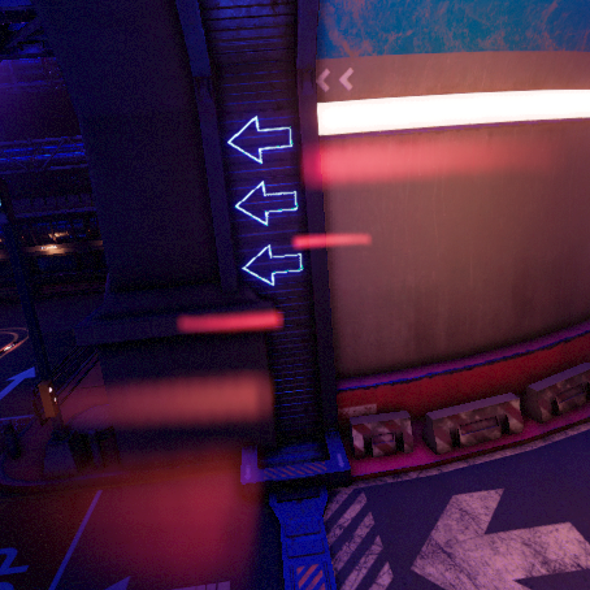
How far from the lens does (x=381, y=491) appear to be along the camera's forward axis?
948 cm

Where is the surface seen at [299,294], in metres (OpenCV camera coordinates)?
(0.11, -0.04, 10.08)

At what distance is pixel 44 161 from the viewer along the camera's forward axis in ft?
93.6

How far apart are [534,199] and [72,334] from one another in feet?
68.9

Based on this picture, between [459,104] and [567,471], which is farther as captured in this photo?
[459,104]

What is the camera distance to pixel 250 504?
9.41 m

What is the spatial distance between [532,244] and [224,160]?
9.07m

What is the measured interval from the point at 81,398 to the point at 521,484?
13.2 metres

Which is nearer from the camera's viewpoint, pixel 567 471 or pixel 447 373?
pixel 567 471

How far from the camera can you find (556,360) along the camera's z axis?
41.9ft

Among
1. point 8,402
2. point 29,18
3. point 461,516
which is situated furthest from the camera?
point 8,402

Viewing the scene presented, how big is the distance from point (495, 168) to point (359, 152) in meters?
3.93

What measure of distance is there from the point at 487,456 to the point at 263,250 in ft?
24.0

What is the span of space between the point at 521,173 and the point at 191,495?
1181 centimetres

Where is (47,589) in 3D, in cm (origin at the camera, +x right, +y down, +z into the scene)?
(-456, 540, 786)

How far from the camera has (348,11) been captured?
804 cm

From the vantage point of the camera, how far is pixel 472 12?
8.61 metres

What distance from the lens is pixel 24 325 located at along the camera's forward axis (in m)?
23.3

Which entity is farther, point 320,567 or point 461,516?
point 461,516

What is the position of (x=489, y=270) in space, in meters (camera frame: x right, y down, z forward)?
(5.46, -0.71, 11.76)

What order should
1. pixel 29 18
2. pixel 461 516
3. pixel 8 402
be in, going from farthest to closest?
1. pixel 8 402
2. pixel 29 18
3. pixel 461 516

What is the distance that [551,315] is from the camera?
13.1 meters

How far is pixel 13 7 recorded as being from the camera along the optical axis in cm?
845
